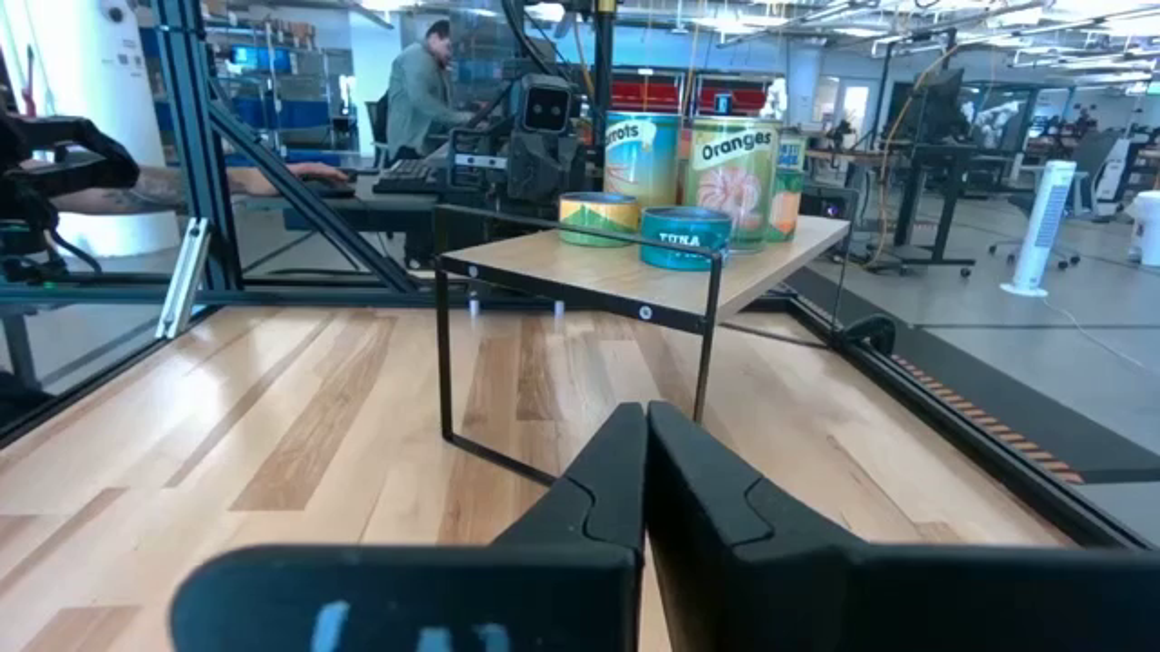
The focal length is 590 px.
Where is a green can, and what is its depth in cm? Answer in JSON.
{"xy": [734, 142], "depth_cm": 43.1}
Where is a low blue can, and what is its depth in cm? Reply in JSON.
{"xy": [678, 225], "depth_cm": 39.3}
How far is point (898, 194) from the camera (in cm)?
430.7
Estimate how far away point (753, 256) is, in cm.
44.9
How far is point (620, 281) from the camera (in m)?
0.362
